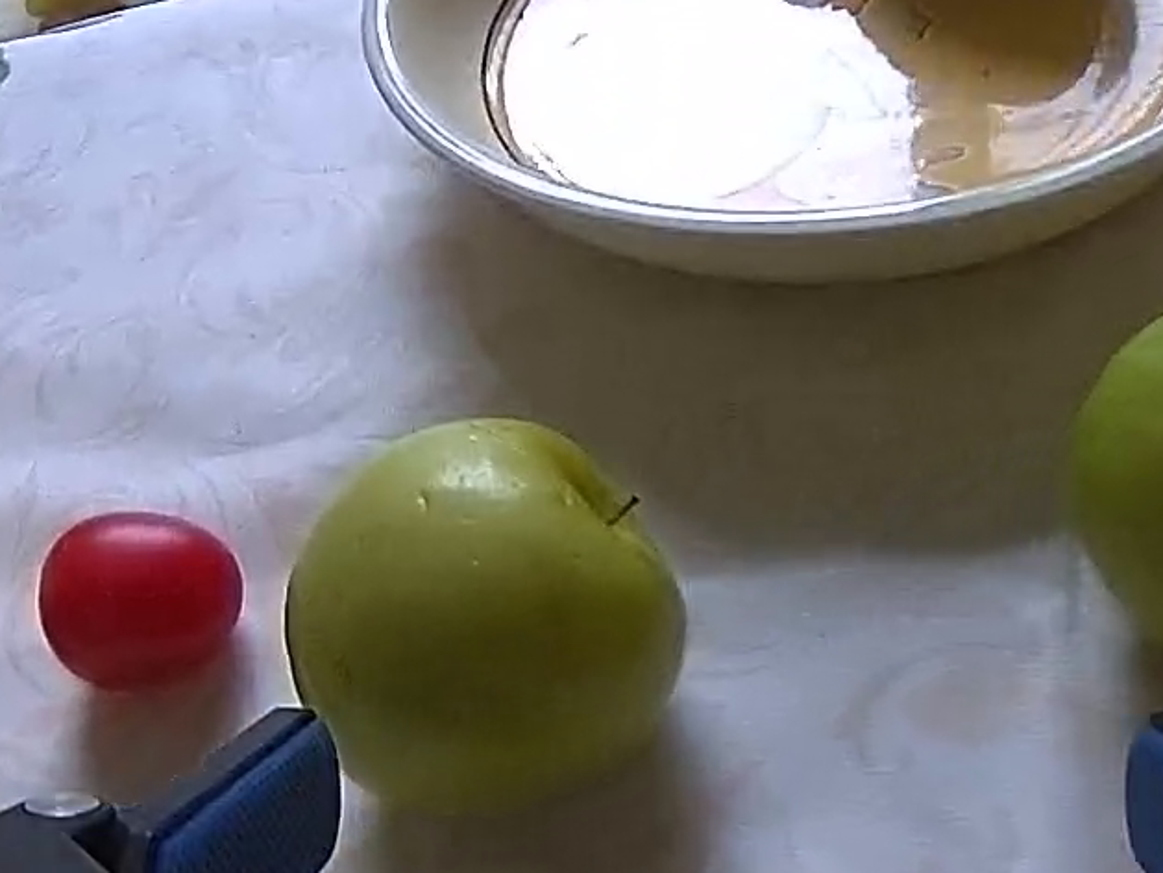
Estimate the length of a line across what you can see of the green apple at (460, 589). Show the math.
Physical size ≈ 5.1 cm
Edges: (377, 452), (577, 782)
Size in pixels = sqrt((577 - 377)^2 + (782 - 452)^2) = 386 px
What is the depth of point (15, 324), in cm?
28.0
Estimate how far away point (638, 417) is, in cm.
23.5
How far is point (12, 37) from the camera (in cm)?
67.0
